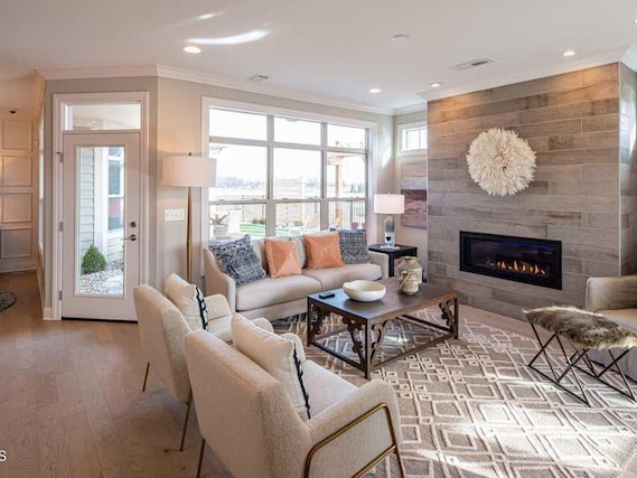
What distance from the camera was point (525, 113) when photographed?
4376 mm

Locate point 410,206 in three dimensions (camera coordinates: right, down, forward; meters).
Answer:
(1.41, -0.50, 6.26)

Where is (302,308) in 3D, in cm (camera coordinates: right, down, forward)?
(-17, 76, 446)

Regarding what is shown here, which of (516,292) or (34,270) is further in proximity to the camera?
(34,270)

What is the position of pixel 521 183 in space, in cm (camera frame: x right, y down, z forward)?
(218, -60, 437)

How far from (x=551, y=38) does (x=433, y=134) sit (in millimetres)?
1988

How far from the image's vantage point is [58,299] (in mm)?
4521

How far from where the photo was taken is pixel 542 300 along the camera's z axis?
4362 mm

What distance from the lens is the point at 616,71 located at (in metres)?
3.71

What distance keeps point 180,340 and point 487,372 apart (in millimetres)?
2329

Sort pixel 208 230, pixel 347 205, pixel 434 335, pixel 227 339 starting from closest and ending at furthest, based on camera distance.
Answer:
pixel 227 339, pixel 434 335, pixel 208 230, pixel 347 205

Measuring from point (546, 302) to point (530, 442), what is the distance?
95.4 inches

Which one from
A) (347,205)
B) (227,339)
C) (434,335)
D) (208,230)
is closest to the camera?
(227,339)

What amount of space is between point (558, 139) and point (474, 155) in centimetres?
87

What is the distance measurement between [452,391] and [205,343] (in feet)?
6.33

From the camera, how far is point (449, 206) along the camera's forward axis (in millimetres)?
5205

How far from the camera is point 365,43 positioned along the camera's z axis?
11.7ft

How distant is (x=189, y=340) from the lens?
1.86 metres

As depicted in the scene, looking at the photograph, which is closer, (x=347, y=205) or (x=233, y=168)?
(x=233, y=168)

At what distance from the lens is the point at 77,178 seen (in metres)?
4.44

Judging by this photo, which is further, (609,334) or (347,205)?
(347,205)

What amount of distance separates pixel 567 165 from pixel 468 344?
206cm

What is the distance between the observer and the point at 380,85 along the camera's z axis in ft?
16.4
